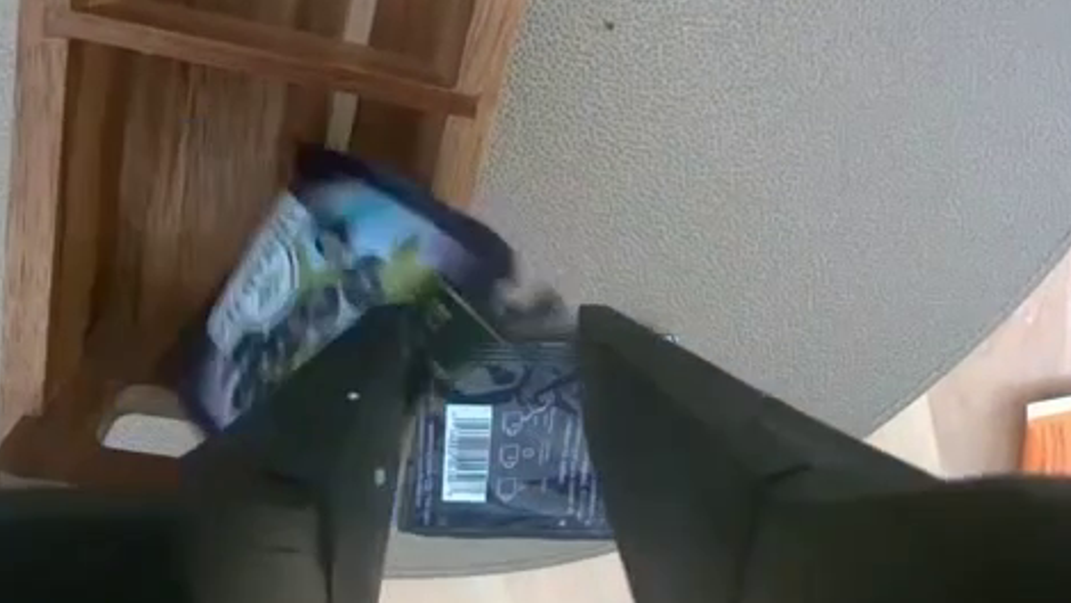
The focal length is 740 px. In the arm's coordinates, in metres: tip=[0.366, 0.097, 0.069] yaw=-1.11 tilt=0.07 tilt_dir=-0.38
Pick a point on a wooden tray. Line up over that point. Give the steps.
Wooden tray: at (160, 46)
Going straight down, the gripper lands at: (497, 328)
Offset right in the picture ~ -0.052 m
Offset up in the picture ~ 0.039 m
Picture right, in the arm's axes = (cos(yaw), sin(yaw)) = (cos(-1.11), sin(-1.11)) = (0.445, -0.896)
Picture up, in the arm's axes = (-sin(yaw), cos(yaw)) = (0.896, 0.445)
Move = offset right * picture right + offset up * picture up = -0.052 * (0.445, -0.896) + 0.039 * (0.896, 0.445) = (0.012, 0.064) m
Goal = tip + move = (0.366, 0.097) + (0.012, 0.064) = (0.378, 0.161) m
Length of the move = sqrt(0.012**2 + 0.064**2) = 0.065 m
Already lined up (within 0.02 m)? 0.065 >= 0.02, so no
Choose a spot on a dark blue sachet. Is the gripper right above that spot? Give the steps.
Dark blue sachet: at (320, 288)
Going straight down, the gripper lands at: (497, 328)
Offset right in the picture ~ -0.027 m
Offset up in the picture ~ 0.001 m
Picture right, in the arm's axes = (cos(yaw), sin(yaw)) = (cos(-1.11), sin(-1.11)) = (0.445, -0.896)
Picture up, in the arm's axes = (-sin(yaw), cos(yaw)) = (0.896, 0.445)
Move = offset right * picture right + offset up * picture up = -0.027 * (0.445, -0.896) + 0.001 * (0.896, 0.445) = (-0.011, 0.025) m
Goal = tip + move = (0.366, 0.097) + (-0.011, 0.025) = (0.355, 0.122) m
Length of the move = sqrt((-0.011)**2 + 0.025**2) = 0.027 m
Lined up (within 0.02 m)? 0.027 >= 0.02, so no
